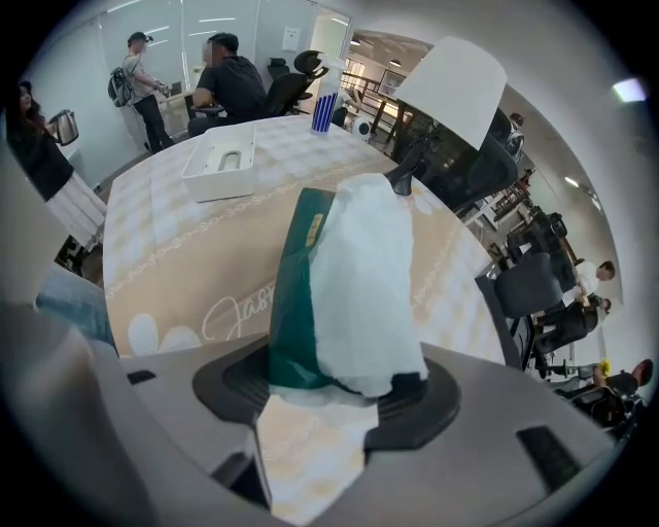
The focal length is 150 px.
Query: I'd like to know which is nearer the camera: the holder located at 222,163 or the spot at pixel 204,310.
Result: the spot at pixel 204,310
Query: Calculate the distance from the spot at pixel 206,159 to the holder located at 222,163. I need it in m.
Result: 0.041 m
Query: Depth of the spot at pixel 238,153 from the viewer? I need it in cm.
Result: 30.3 cm
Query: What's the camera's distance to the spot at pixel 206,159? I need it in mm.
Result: 261 mm
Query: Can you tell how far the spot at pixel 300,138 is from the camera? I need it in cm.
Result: 40.0 cm
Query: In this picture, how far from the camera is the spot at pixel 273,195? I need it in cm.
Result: 26.9 cm
